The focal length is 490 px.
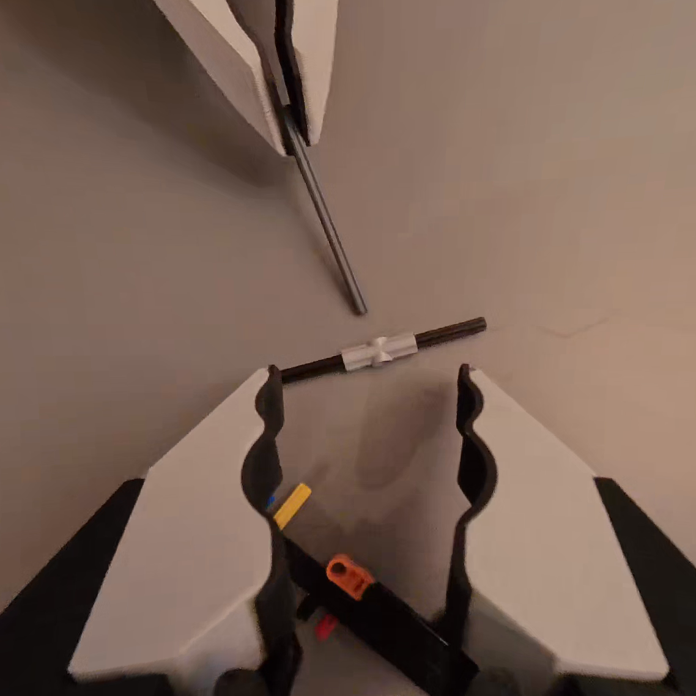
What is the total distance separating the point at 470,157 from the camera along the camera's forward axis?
176 millimetres

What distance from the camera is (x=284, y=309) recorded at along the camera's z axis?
0.173 m

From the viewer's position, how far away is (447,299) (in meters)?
0.167

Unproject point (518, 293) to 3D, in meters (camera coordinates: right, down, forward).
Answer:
(0.057, -0.016, 0.165)

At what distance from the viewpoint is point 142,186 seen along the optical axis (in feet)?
0.612

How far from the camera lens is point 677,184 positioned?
0.546 ft

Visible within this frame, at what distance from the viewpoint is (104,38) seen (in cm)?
19.8

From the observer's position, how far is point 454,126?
0.179 m

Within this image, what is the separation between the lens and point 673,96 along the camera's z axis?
0.172 m

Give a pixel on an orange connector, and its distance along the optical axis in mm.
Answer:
[356,590], 143 mm

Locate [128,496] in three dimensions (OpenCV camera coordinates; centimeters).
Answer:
(-3.8, 2.7, 8.6)
